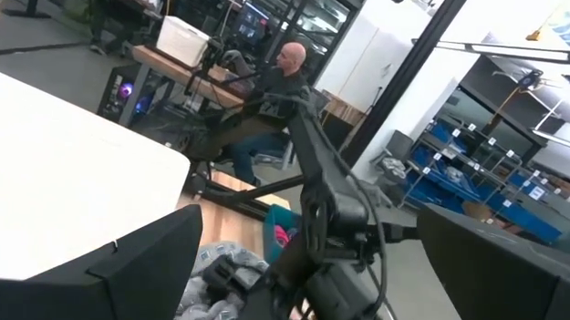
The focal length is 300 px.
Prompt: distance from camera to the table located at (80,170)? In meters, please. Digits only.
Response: 0.404

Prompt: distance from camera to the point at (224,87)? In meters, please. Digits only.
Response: 1.993

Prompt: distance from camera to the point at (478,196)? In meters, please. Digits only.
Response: 5.018

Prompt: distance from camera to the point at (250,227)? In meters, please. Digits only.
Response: 0.790

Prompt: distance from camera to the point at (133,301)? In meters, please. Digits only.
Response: 0.067

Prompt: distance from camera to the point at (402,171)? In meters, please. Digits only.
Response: 4.830

